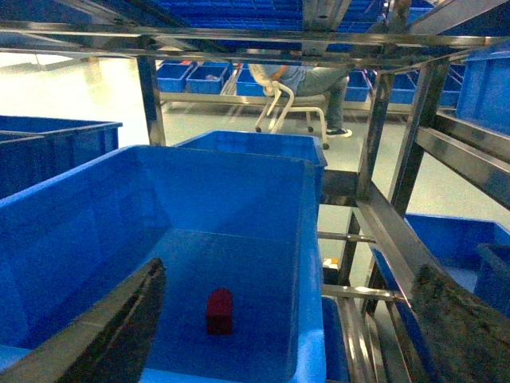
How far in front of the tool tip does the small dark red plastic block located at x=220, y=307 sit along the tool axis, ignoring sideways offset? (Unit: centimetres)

roughly 18.5 cm

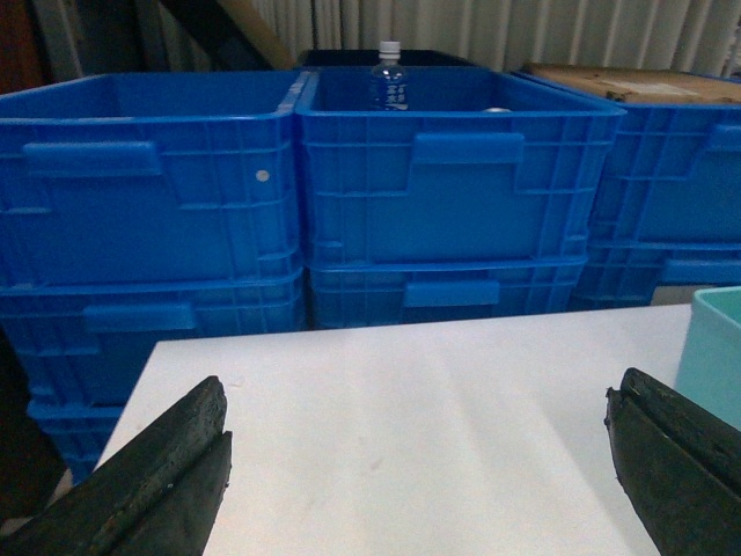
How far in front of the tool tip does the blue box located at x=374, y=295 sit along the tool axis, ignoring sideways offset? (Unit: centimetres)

roughly 36.4 cm

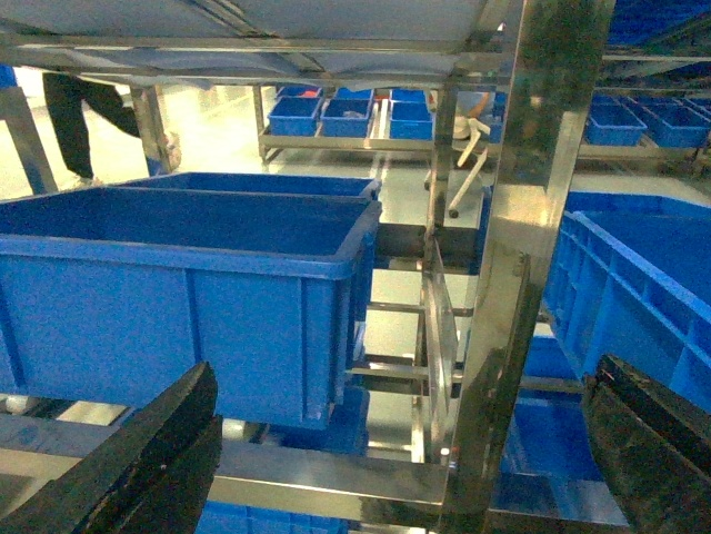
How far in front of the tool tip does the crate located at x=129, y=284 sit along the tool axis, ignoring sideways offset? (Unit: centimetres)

roughly 26.5 cm

